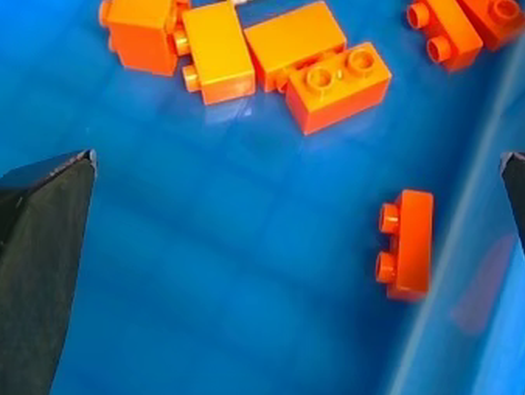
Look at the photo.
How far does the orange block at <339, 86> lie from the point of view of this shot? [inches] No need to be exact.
8 inches.

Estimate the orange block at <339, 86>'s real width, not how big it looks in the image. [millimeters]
21 millimeters.

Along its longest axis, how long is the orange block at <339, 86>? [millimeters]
33 millimeters.

